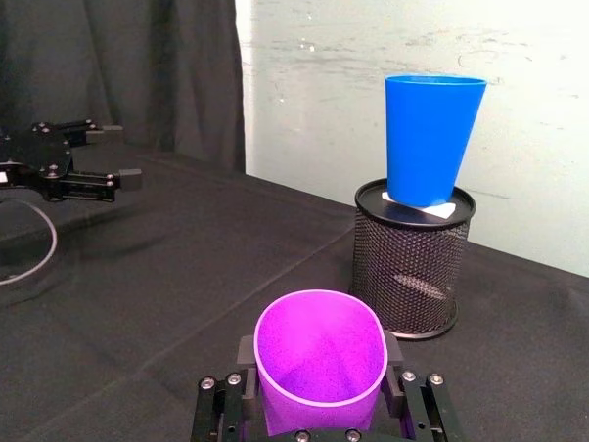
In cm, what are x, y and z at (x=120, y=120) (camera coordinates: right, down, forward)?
(-36.8, -21.3, 81.0)

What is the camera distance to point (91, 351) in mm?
271

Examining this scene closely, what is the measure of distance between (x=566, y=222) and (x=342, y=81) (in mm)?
478

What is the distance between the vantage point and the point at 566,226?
62.7 centimetres

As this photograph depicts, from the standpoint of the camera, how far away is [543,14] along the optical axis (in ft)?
1.825

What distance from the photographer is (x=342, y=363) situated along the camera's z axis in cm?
17.1

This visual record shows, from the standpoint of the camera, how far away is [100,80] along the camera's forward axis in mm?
751

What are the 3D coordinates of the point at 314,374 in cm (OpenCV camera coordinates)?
(0.9, 7.0, 17.5)

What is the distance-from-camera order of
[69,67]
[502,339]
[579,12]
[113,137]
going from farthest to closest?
[69,67], [579,12], [113,137], [502,339]

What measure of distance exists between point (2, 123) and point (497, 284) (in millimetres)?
794

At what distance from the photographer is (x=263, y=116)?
3.168 ft

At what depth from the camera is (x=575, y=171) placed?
0.595m

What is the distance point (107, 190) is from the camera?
1.064 feet

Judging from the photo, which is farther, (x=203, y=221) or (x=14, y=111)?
(x=14, y=111)

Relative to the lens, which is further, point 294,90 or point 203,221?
point 294,90

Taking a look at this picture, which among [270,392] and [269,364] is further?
[269,364]

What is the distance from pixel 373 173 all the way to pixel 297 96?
24.9 centimetres

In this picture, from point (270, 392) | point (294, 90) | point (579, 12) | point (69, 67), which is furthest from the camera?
point (294, 90)

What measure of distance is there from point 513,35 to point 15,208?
753 millimetres

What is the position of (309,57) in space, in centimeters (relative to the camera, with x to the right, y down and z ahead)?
(3.2, -35.0, 82.3)

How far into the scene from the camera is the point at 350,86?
78.6 cm

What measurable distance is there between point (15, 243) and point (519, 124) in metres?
0.720

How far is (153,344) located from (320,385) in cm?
15.4
